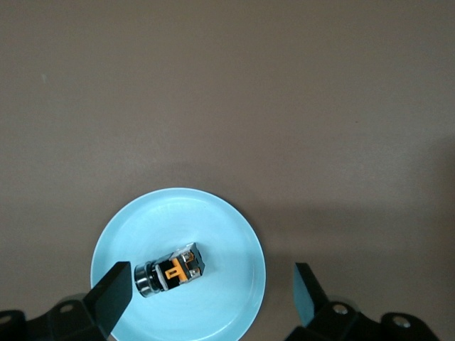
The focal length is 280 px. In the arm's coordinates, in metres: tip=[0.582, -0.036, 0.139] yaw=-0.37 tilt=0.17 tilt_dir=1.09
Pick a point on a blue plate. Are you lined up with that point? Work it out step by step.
Blue plate: pixel (212, 308)
Going straight down, the gripper lands at: (218, 240)
Offset right in the picture ≈ -0.008 m
Offset up in the picture ≈ -0.075 m
Picture right, in the arm's axes = (cos(yaw), sin(yaw)) = (cos(-0.37), sin(-0.37)) = (0.932, -0.362)
Picture up, in the arm's axes = (-sin(yaw), cos(yaw)) = (0.362, 0.932)
Move = offset right × picture right + offset up × picture up = -0.008 × (0.932, -0.362) + (-0.075) × (0.362, 0.932) = (-0.035, -0.067) m
Target = tip + move = (0.582, -0.036) + (-0.035, -0.067) = (0.547, -0.103) m
Distance to move = √((-0.035)² + (-0.067)²) = 0.076 m
Lined up (within 0.02 m)? 0.076 ≥ 0.02, so no
